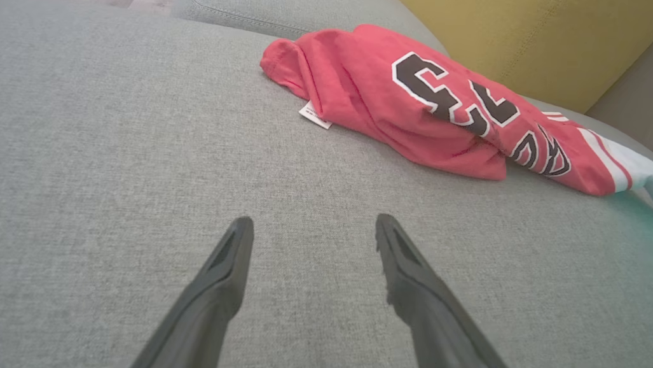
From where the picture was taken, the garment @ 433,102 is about 20.4 centimeters away.
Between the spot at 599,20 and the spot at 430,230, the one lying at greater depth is the spot at 599,20.
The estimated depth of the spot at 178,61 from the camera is 24.8 centimeters.
